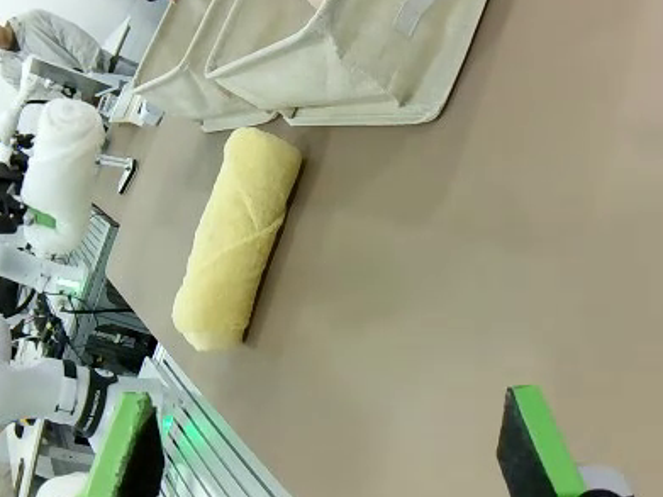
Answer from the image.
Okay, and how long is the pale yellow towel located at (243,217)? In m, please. Approximately 0.221 m.
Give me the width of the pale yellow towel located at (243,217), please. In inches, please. Approximately 3.1 in.
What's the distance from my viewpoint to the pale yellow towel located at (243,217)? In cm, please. Approximately 59.1 cm.
